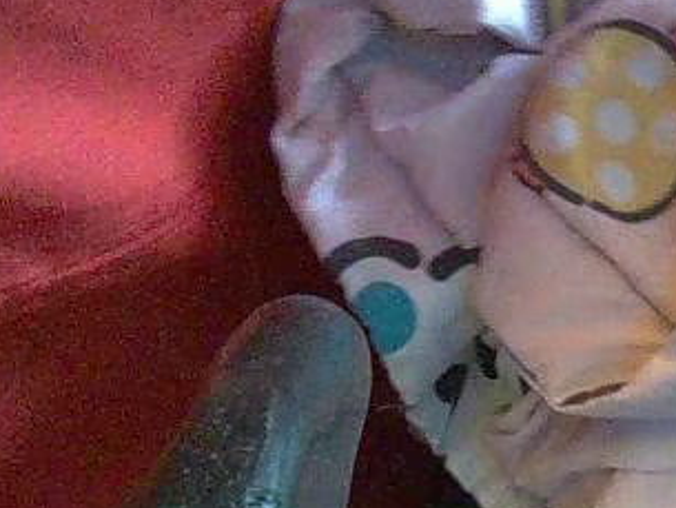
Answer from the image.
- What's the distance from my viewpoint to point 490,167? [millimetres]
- 314 mm.
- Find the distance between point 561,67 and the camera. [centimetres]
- Maybe 30 cm.
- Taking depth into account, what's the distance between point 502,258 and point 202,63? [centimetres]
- Straight line: 12 cm.
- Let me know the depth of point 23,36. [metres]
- About 0.24 m from the camera.
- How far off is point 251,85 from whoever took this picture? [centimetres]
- It's about 35 cm away.
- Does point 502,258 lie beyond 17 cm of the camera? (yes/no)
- yes
